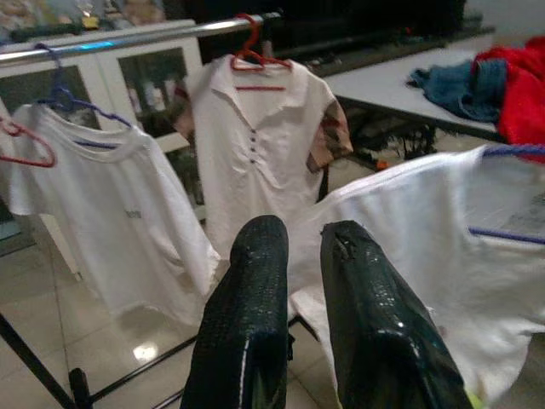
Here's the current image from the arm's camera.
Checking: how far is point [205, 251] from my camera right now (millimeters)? 688 mm
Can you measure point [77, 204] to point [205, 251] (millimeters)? 276 mm
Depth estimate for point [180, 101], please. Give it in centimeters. 81.6 cm
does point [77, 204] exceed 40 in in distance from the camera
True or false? False
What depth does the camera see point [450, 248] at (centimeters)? 35.0 cm
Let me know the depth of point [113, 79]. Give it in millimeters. 1153 mm
